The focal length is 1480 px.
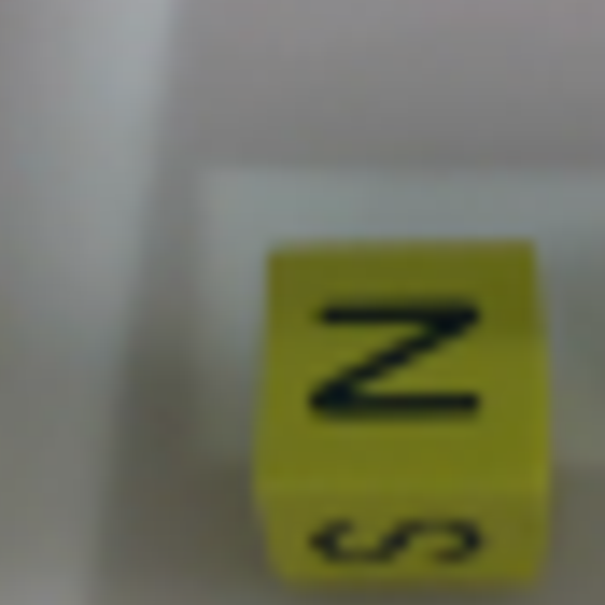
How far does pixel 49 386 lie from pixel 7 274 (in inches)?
0.80

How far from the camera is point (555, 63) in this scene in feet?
0.800

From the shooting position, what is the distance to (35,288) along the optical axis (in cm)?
22.3

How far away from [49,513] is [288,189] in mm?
63

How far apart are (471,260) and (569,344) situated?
0.130 ft

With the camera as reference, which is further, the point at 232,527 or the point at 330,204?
the point at 330,204

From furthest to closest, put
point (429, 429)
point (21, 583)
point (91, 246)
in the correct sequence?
point (91, 246) > point (21, 583) > point (429, 429)

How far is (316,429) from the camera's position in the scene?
0.175 metres

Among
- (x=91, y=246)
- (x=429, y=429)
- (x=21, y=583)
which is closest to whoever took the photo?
(x=429, y=429)

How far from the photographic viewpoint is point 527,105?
240mm

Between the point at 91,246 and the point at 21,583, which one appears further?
the point at 91,246

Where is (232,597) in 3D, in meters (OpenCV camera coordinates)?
(-0.009, 0.040, 0.200)

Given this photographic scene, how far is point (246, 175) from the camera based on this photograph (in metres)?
0.233

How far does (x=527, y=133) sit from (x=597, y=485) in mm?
61

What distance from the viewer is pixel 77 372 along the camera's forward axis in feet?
0.710

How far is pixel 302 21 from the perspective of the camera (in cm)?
24.8

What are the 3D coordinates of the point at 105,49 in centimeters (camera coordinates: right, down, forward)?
(-3.3, -4.2, 24.5)

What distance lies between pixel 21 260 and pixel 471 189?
2.77 inches

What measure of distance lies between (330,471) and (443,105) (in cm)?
8.7

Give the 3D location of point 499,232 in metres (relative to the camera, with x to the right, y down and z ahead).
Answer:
(0.030, -0.011, 0.228)

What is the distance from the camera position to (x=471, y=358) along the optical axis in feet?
0.583

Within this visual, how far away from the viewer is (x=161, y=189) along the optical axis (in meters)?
0.232

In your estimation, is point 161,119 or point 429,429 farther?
point 161,119
